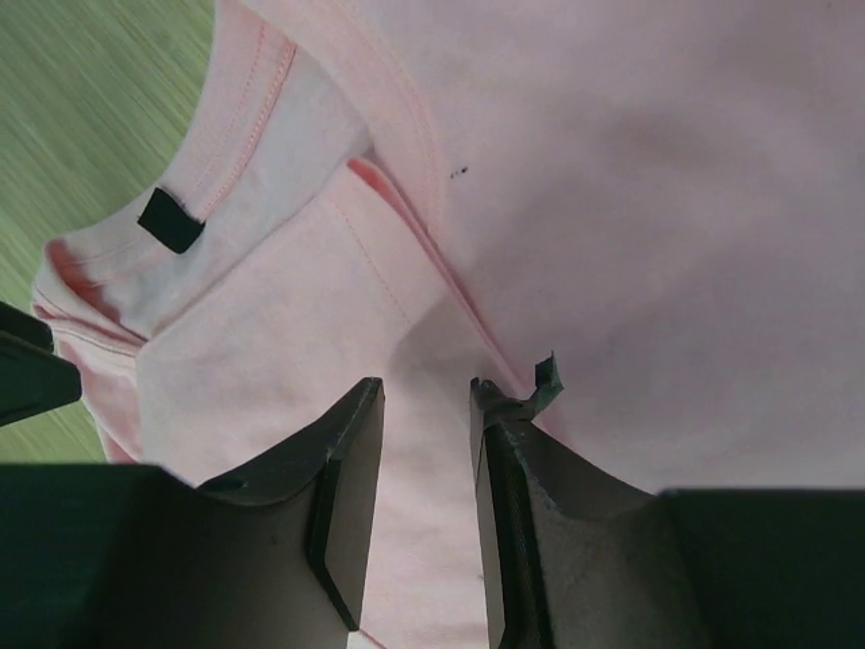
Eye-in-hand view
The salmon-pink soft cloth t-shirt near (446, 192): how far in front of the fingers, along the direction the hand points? 1.4 inches
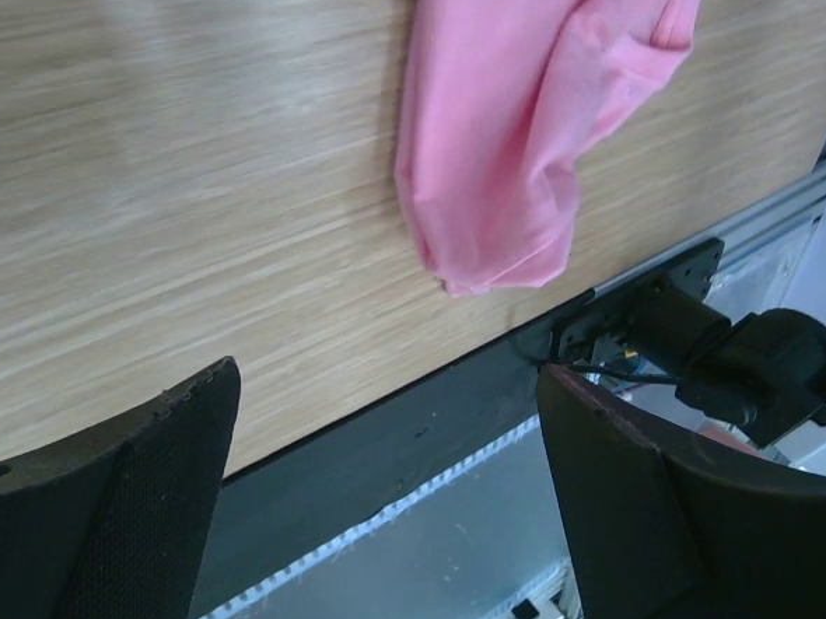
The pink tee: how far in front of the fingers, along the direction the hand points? 6.4 inches
